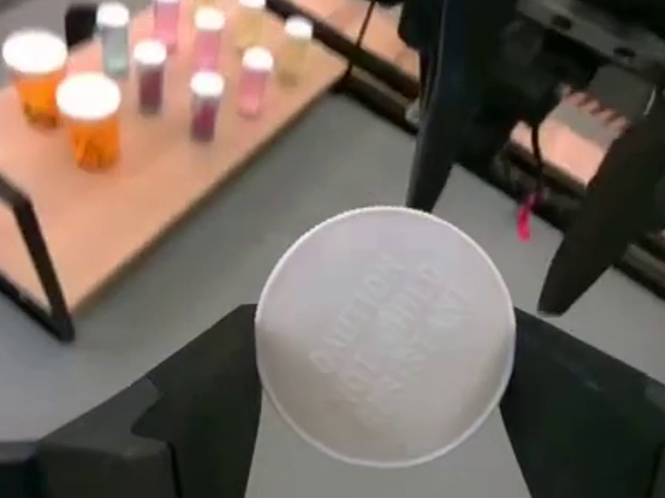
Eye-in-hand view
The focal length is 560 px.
whats closer to the camera the surface at (318,122) or the white cap @ (387,337)
Tell me briefly. -> The white cap @ (387,337).
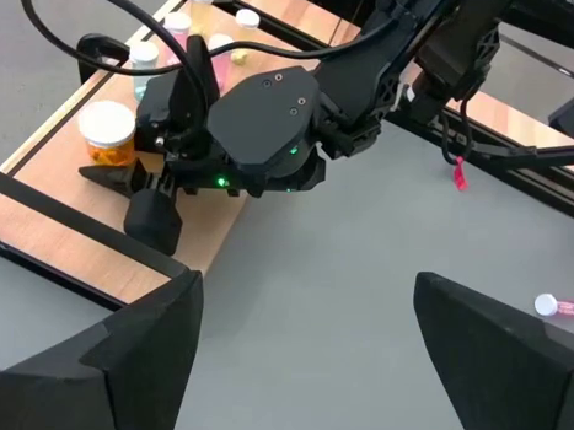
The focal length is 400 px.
whats closer to the camera the surface at (423,211) or the wooden shelf @ (38,227)
Tell me briefly. -> The wooden shelf @ (38,227).
